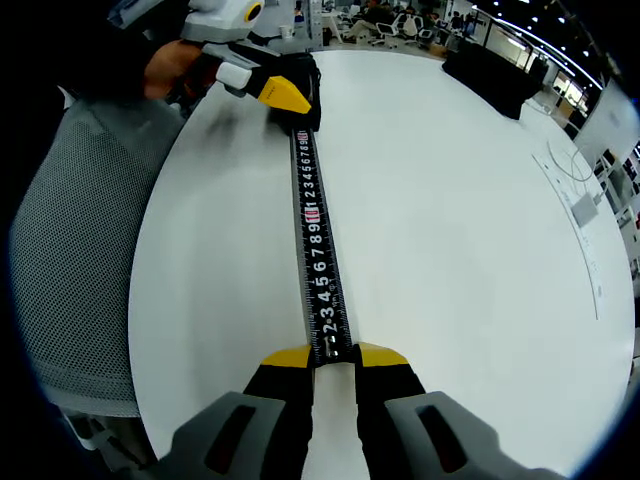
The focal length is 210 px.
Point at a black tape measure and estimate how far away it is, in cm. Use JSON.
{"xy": [327, 324], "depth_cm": 11.8}
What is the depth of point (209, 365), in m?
0.12
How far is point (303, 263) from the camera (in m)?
0.14
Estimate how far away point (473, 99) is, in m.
0.27
